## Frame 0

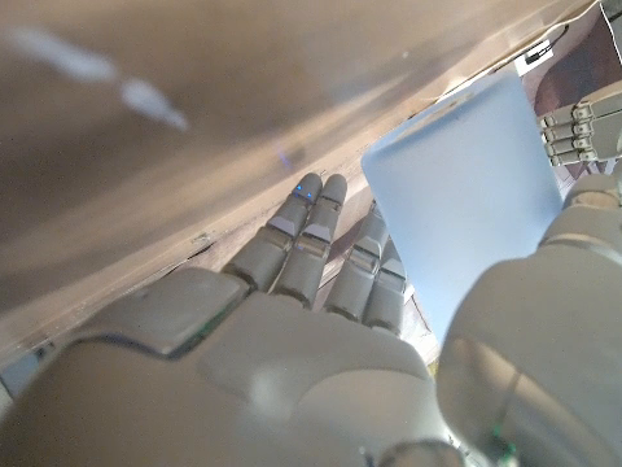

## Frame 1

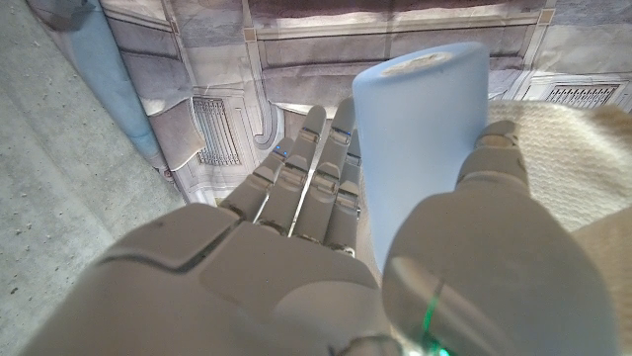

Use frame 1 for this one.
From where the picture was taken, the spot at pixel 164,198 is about 71.7 cm away.
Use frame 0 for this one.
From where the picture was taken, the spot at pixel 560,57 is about 80.7 cm away.
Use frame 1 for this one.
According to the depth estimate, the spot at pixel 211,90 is 56.1 cm from the camera.
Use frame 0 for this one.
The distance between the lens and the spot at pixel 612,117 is 32.5 cm.
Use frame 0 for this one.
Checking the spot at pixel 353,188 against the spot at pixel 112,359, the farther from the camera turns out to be the spot at pixel 353,188.
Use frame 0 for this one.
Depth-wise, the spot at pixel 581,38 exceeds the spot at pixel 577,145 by 42.4 cm.
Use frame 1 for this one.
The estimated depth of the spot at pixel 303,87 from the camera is 53.9 cm.
